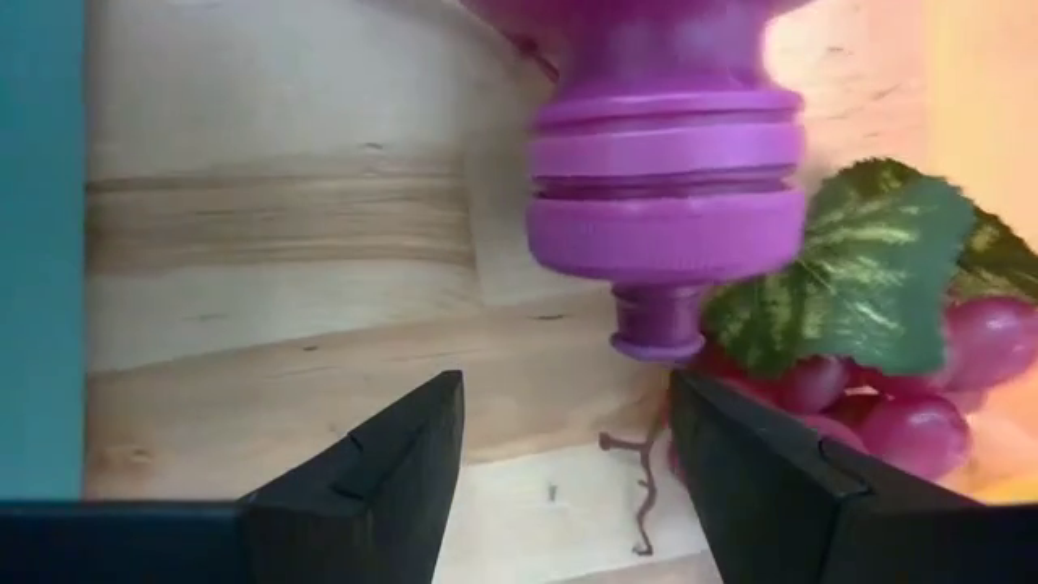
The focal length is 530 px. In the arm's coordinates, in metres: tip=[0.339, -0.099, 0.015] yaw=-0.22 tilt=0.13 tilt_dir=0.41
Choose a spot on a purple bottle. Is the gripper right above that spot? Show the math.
Purple bottle: pixel (665, 216)
Going straight down, the gripper lands at: (551, 341)
Offset right in the picture ≈ 0.007 m
Offset up in the picture ≈ 0.038 m
Picture right, in the arm's axes = (cos(yaw), sin(yaw)) = (cos(-0.22), sin(-0.22)) = (0.976, -0.218)
Picture up, in the arm's axes = (-sin(yaw), cos(yaw)) = (0.218, 0.976)
Move = offset right * picture right + offset up * picture up = 0.007 * (0.976, -0.218) + 0.038 * (0.218, 0.976) = (0.015, 0.036) m
New position = tip + move = (0.339, -0.099) + (0.015, 0.036) = (0.354, -0.063) m
Distance to move = sqrt(0.015^2 + 0.036^2) = 0.039 m
Lined up (within 0.02 m)? 0.039 >= 0.02, so no
